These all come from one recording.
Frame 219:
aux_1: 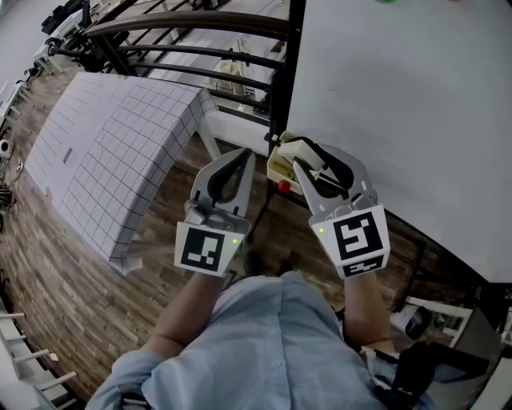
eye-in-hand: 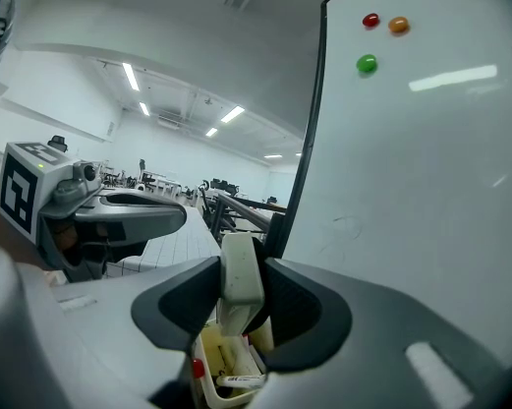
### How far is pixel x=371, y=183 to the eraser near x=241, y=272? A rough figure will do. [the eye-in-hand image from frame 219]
Roughly 14 cm

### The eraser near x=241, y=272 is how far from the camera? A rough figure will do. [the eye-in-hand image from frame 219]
Roughly 9 cm

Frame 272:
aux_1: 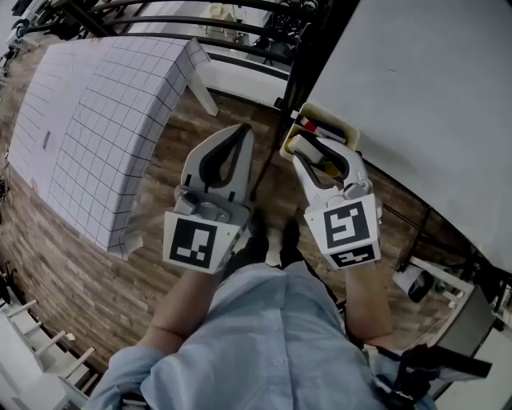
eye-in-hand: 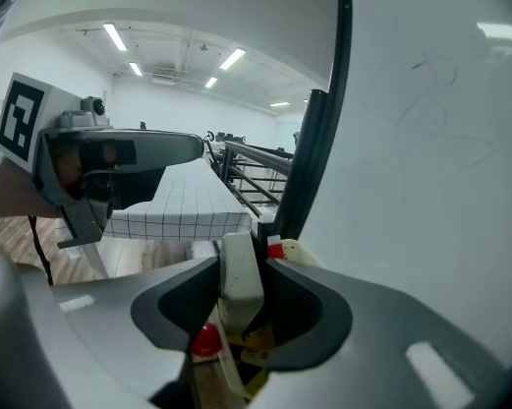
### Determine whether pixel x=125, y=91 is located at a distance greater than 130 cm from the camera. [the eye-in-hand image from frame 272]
Yep

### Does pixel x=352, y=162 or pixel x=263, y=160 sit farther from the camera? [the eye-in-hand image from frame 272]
Pixel x=263, y=160

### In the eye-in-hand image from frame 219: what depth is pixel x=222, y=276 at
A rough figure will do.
Roughly 10 cm

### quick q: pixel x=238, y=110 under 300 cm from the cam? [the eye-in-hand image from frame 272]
Nope

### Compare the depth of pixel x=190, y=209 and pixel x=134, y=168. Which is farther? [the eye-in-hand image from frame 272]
Pixel x=190, y=209

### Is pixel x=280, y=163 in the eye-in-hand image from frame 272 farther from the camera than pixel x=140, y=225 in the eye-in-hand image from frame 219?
Yep

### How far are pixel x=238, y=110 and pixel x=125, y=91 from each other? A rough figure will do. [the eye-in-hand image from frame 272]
Roughly 421 cm

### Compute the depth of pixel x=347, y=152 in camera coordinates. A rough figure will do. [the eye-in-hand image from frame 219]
Roughly 15 cm

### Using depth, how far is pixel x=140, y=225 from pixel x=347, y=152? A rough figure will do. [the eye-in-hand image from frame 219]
Roughly 23 cm

